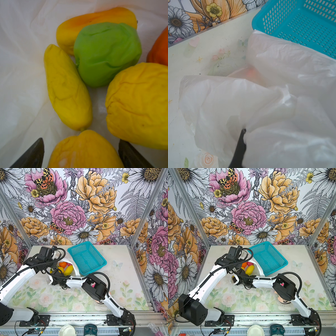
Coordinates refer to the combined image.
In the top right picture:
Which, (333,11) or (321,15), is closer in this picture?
(333,11)

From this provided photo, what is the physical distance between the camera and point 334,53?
31.9 centimetres

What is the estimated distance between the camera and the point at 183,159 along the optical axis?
0.31m

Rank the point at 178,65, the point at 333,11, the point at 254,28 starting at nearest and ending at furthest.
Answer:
the point at 254,28 → the point at 333,11 → the point at 178,65

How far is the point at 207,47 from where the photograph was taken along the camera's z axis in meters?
0.40

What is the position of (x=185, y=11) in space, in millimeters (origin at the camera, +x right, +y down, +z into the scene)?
(-264, -270, 351)

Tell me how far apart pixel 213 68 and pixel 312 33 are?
389mm

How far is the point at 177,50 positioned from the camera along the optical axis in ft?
1.37

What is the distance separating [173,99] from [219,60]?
23.5cm

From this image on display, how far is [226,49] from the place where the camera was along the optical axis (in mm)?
383

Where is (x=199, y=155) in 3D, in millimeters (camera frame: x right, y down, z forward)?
(-173, 222, 310)

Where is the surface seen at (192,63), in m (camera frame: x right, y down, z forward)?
(-0.254, -0.081, 0.390)

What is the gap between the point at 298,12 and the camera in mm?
366

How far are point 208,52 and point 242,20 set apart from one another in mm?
201

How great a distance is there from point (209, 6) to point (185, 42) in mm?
188

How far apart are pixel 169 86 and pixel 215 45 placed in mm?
254

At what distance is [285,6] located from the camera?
316mm

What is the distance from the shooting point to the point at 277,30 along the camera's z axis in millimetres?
360

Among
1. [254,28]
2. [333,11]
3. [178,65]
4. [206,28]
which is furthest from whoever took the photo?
[206,28]

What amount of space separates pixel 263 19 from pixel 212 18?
0.868 feet

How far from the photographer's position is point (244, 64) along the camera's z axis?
0.36 metres

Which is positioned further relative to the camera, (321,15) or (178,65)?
(178,65)

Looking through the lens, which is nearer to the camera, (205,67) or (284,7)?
(284,7)
